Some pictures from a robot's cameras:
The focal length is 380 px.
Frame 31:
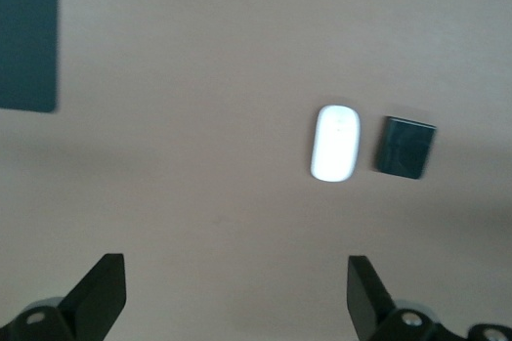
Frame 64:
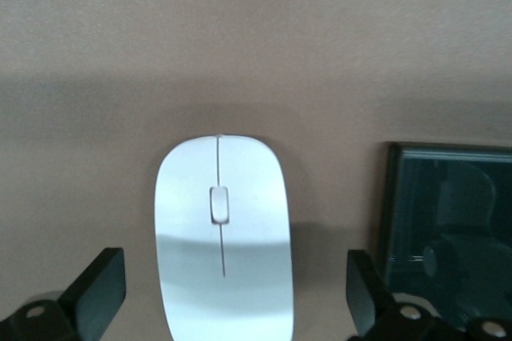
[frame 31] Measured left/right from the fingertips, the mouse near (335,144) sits 11.8 cm right.
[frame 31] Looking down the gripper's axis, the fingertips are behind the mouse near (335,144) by 38.1 cm.
